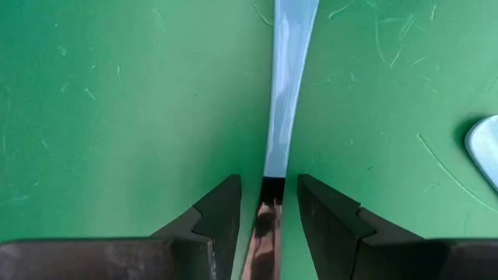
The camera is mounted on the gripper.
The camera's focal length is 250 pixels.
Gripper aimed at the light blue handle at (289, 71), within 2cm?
Nope.

